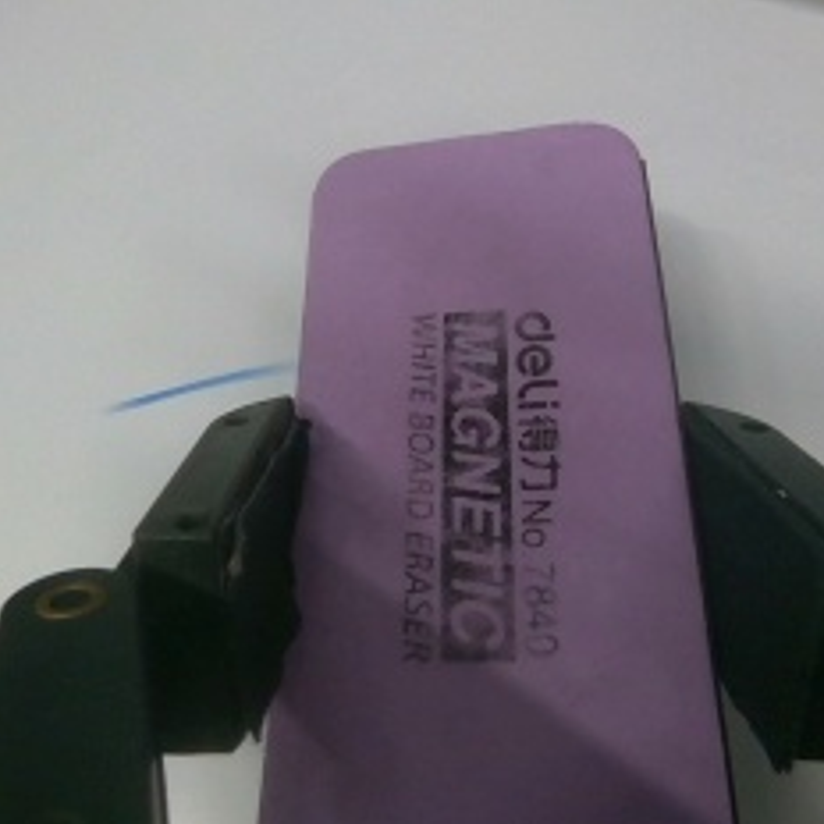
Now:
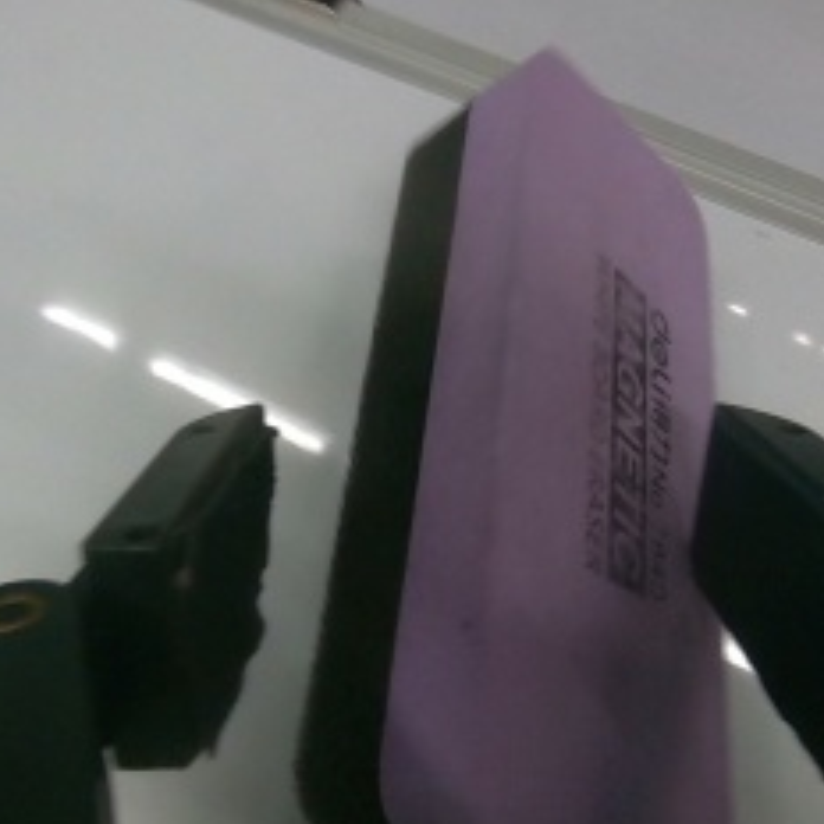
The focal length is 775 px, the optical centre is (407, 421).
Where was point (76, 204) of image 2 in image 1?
[781, 307]
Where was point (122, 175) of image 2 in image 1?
out of view
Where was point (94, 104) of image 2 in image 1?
[764, 172]
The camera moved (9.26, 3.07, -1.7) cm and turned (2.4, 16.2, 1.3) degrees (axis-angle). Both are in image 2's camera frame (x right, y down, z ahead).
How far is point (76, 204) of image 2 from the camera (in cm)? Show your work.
In image 1: (781, 307)
Lens distortion: small
With the camera's turn undone = (781, 307) rotated by (-2.4, -16.2, -1.3) degrees = (534, 343)
Parallax in x = 534 − 76 = 458 px
Pixels from centre = 534 − 407 = 127 px
Depth = (focal length × move right − pixels from centre × move ahead) / parallax = (775 × 9.26 − 127 × (-1.7)) / 458 = (7176.5 − (-215.9)) / 458 = 7392.4 / 458 = 16.1 cm
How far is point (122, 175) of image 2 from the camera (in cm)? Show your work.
In image 1: out of view, so can't triangulate
Estimated depth ≈ 16.4 cm
